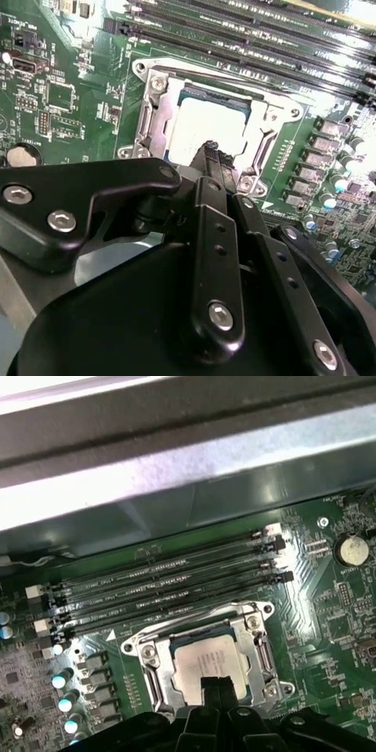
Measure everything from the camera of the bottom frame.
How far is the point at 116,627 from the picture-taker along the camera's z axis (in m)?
0.200

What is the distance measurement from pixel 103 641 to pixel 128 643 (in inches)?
0.63

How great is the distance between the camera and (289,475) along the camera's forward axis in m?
0.119

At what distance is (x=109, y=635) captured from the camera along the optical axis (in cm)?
20.0

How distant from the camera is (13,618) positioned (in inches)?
7.76

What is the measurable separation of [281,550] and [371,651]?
87 millimetres

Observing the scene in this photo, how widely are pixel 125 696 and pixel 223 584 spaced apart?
96 millimetres

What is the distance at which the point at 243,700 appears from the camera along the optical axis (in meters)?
0.196

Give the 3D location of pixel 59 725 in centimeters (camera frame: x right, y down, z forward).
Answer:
(-8.1, 10.3, 19.8)

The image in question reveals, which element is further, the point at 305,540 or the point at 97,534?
the point at 305,540

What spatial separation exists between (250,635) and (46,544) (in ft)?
0.426

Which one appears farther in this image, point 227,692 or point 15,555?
point 15,555

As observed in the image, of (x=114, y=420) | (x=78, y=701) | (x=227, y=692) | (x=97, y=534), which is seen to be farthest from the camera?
(x=78, y=701)

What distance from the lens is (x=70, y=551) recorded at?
0.195 metres

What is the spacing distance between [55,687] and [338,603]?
7.62 inches

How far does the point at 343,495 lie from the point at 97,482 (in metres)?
0.200

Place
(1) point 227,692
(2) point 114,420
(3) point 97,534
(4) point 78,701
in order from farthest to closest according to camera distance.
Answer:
(4) point 78,701, (3) point 97,534, (1) point 227,692, (2) point 114,420

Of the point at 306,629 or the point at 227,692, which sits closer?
the point at 227,692

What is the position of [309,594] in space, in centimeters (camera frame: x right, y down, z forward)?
(8.2, 2.1, 20.6)

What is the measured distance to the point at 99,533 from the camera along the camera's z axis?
158mm

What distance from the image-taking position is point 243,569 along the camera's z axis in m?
0.202

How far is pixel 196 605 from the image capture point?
0.661 feet

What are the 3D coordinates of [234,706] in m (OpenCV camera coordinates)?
(0.018, 0.055, 0.118)
